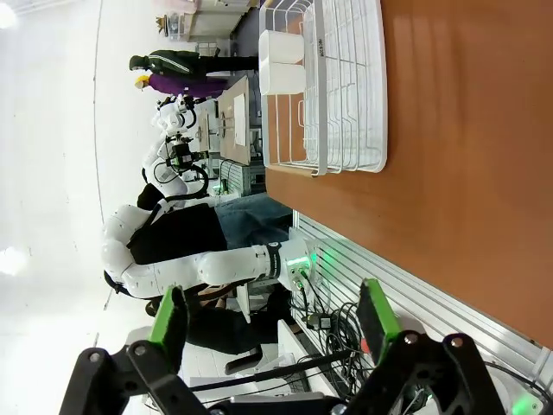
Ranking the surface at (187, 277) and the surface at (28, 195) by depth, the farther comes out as the surface at (28, 195).
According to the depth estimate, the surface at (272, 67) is 25.3 inches from the camera.
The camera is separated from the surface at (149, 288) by 37.0 inches.
